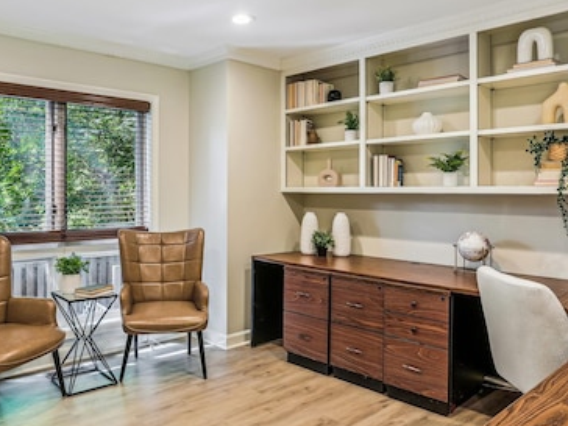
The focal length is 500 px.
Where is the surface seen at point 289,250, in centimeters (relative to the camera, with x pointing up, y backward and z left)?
(-34, -461, -4)

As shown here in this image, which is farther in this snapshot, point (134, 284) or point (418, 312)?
point (134, 284)

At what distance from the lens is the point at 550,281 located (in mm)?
3186

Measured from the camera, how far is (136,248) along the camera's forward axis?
376cm

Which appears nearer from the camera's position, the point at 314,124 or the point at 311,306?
the point at 311,306

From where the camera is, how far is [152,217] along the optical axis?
4228mm

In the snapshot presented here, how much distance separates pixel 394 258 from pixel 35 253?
272cm

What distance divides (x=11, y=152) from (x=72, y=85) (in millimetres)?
686

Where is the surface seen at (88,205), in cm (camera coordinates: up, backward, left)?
(6, -384, 154)

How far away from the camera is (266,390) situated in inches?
132

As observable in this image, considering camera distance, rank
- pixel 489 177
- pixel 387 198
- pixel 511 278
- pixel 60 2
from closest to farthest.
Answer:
pixel 511 278 → pixel 60 2 → pixel 489 177 → pixel 387 198

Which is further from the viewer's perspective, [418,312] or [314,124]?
[314,124]

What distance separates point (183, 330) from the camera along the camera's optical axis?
334 centimetres

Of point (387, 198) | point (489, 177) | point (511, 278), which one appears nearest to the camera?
point (511, 278)

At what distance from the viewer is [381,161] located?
3898 millimetres

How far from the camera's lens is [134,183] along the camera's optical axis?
13.7ft

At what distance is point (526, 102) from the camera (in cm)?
340

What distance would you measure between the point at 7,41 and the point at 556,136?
3.65 m

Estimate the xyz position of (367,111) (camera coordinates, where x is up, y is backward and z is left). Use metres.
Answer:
(0.78, -3.91, -0.63)

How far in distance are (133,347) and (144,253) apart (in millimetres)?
862

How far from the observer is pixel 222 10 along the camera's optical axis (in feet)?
10.5

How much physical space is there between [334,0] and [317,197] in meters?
1.95

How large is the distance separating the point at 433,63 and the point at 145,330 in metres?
2.81
